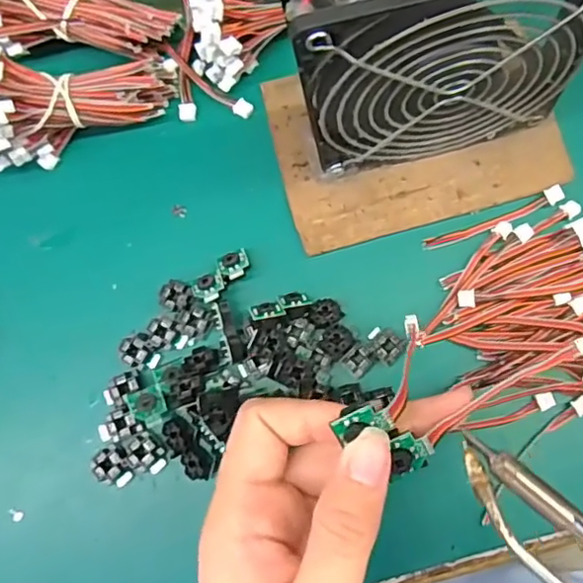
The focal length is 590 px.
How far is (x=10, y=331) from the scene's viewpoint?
0.31 m

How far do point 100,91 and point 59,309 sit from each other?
0.354 feet

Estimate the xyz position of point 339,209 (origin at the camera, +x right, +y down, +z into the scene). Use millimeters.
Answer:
(26, -42, 295)

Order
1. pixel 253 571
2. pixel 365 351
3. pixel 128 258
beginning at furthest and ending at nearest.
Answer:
pixel 128 258 > pixel 365 351 > pixel 253 571

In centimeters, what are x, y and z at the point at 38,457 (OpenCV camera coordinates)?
(-11.5, 7.7, 30.2)

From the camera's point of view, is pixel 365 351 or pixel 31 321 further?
pixel 31 321

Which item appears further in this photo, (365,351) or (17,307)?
(17,307)

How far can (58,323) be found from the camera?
0.31 metres

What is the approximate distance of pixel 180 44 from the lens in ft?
1.04

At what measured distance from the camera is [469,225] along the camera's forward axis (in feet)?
0.94

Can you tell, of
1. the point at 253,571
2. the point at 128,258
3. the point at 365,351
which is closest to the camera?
the point at 253,571

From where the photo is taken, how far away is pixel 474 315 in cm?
27.2

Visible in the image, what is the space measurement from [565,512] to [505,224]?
0.16 metres

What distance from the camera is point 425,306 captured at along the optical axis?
281mm

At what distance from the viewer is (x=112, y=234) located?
1.023 feet

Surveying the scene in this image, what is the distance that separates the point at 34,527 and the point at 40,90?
0.658ft

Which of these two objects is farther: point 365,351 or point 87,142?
point 87,142

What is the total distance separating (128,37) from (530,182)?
0.706ft

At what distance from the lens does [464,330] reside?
0.895 feet

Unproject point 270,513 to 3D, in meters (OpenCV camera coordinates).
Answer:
(-0.005, 0.066, 0.180)

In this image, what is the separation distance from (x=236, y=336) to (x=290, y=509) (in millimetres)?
108

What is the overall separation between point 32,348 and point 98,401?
43mm

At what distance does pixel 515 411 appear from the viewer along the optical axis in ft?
0.88
